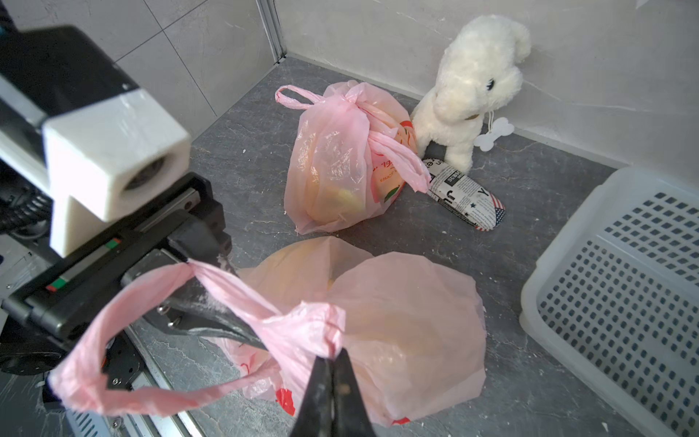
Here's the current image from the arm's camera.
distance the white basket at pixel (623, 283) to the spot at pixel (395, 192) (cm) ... 33.8
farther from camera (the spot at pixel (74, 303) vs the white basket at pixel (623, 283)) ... white basket at pixel (623, 283)
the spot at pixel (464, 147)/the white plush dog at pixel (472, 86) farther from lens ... spot at pixel (464, 147)
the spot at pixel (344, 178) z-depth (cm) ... 34.5
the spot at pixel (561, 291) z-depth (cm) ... 35.5
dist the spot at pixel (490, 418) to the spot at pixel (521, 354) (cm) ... 8.8
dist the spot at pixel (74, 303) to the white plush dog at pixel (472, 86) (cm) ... 40.2
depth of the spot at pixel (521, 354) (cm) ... 32.9
